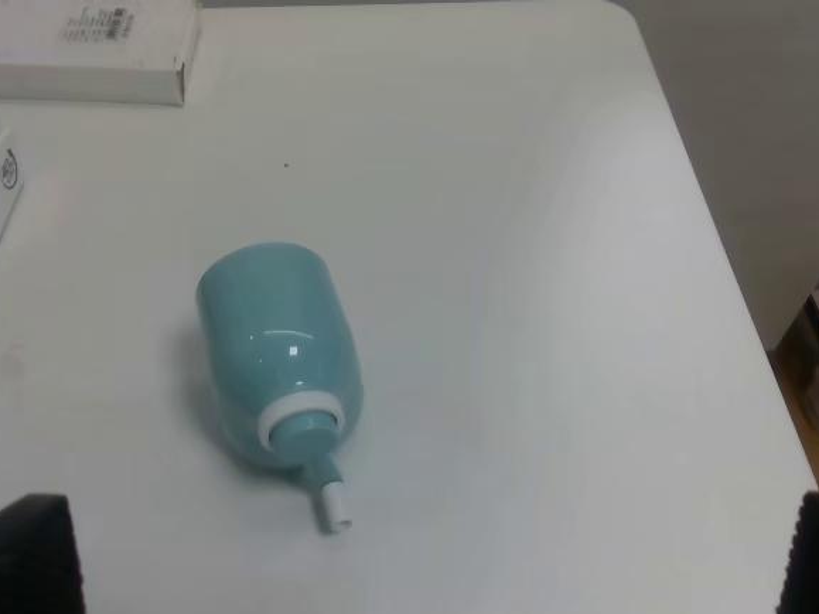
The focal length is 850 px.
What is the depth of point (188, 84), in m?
0.577
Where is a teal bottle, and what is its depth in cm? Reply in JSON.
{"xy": [280, 361], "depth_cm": 34.2}
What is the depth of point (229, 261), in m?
0.366
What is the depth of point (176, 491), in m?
0.388
